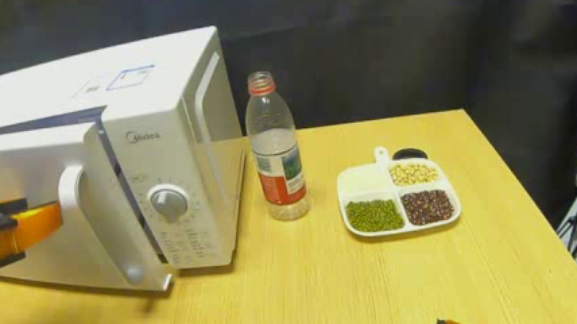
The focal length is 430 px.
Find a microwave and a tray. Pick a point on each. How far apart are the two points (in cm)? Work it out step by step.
Microwave: at (96, 134), depth ≈ 39.5 cm
Tray: at (366, 181), depth ≈ 62.6 cm
Offset across the image ≈ 30.3 cm
Depth offset = 62.6 − 39.5 = 23.1 cm
Total distance = √(offset across the image² + depth offset²) = √(30.3² + 23.1²) = 38.1 cm
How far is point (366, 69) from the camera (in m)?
0.777
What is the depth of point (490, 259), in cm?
47.4
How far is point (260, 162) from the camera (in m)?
0.546
